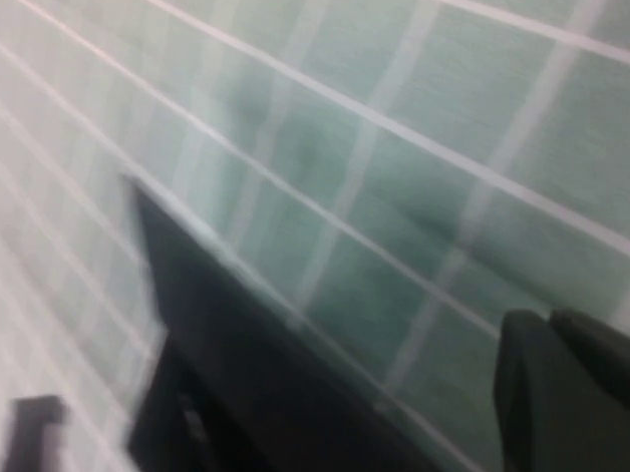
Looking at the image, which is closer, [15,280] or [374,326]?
[374,326]

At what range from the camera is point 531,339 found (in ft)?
0.334

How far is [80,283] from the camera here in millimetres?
362

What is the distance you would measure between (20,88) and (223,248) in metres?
0.242

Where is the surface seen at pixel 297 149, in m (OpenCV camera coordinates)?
(-0.007, -0.034, 0.241)

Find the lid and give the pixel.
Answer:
(257, 396)

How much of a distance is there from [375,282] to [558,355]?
12.1 cm

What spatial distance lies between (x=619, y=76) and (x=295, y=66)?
0.392 feet

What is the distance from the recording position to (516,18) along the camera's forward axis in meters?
0.182

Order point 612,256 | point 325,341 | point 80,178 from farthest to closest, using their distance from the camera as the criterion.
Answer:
point 80,178
point 325,341
point 612,256

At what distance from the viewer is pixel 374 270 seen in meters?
0.216

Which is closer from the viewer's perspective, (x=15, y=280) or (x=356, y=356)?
(x=356, y=356)

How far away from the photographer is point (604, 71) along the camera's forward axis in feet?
0.546

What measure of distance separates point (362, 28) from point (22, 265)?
1.014 feet

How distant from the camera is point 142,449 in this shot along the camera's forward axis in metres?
0.265

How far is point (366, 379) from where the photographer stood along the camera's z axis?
0.218 m

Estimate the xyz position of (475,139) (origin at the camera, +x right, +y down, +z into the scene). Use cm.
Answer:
(5.0, -3.0, 19.0)

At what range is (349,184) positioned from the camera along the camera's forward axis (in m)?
0.224
